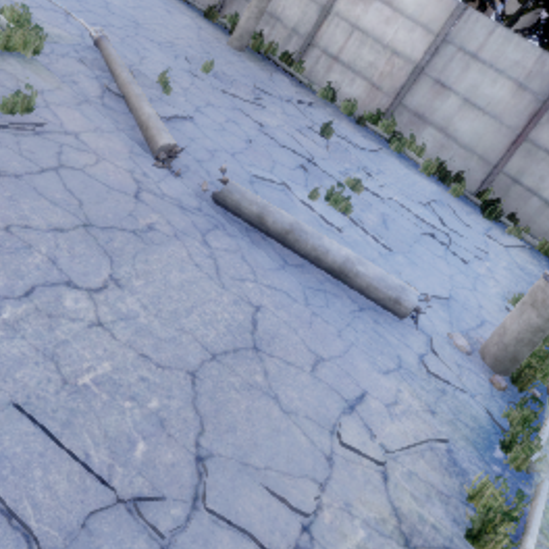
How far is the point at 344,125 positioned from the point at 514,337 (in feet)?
26.2

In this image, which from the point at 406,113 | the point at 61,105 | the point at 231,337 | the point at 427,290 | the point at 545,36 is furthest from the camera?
the point at 545,36

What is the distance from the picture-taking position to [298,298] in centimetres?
825

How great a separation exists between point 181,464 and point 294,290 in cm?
336

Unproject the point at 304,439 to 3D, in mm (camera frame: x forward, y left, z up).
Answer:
(6384, -234, -1380)

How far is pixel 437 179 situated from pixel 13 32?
34.7 ft

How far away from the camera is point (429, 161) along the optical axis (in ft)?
52.2

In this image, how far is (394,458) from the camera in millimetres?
6918

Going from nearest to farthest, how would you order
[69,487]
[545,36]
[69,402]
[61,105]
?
[69,487], [69,402], [61,105], [545,36]

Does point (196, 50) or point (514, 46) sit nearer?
point (196, 50)

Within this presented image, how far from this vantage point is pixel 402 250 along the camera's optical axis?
11.3 meters

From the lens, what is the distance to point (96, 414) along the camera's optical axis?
17.2 ft

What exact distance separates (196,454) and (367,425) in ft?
7.08

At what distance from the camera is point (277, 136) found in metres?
12.5

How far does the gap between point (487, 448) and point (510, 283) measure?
18.2 feet

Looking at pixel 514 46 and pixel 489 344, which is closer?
pixel 489 344

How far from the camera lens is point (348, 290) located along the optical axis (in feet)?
30.0

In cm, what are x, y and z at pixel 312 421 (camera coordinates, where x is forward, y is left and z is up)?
(665, -32, -127)

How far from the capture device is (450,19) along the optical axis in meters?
15.6

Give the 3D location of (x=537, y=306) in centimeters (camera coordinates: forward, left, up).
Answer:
(905, -330, -30)

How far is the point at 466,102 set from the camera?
1616 cm

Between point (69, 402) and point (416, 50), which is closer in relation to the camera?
point (69, 402)

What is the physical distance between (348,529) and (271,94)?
1065 centimetres
